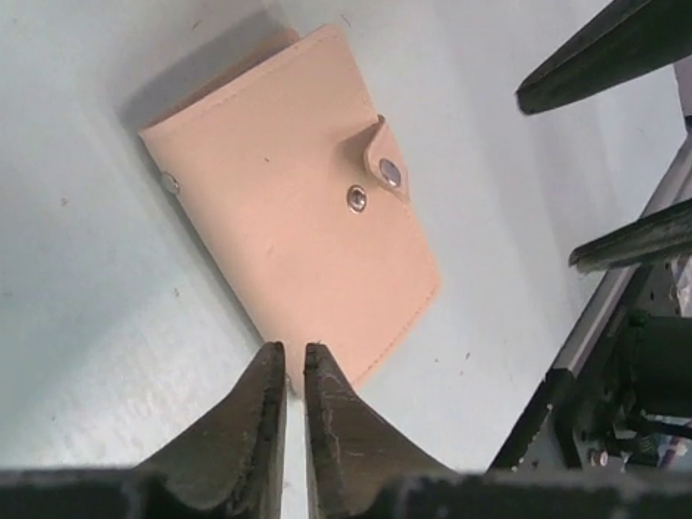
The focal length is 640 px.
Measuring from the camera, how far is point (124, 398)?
16.7cm

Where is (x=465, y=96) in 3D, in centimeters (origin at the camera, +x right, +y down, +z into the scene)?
(5.4, -7.5, 30.1)

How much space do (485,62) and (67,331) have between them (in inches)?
9.51

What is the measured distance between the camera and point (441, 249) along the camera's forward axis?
0.282m

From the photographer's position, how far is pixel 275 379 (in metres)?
0.116

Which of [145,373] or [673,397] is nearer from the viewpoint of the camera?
[145,373]

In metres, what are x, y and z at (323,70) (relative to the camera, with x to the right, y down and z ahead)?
(-0.008, -0.058, 0.199)

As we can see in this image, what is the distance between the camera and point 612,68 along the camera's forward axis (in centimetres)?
15.5

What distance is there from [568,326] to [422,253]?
0.176 metres

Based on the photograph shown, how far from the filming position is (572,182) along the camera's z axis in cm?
38.6

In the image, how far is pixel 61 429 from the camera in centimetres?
15.4

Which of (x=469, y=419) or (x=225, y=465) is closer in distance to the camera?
(x=225, y=465)

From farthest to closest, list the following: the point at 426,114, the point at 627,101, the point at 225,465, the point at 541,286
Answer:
the point at 627,101 → the point at 541,286 → the point at 426,114 → the point at 225,465

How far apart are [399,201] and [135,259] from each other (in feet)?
0.311

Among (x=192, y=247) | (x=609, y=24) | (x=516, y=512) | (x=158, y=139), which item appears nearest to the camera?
(x=516, y=512)

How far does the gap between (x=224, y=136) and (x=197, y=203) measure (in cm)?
1.9

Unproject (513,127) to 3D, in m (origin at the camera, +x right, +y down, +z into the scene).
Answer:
(0.085, -0.067, 0.336)

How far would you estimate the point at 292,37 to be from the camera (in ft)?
0.716

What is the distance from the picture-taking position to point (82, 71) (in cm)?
16.3

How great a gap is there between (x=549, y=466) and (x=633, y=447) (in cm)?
8.7

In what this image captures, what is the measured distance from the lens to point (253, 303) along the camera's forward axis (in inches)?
7.36

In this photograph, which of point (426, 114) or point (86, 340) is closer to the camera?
point (86, 340)

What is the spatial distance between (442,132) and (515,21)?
99 mm
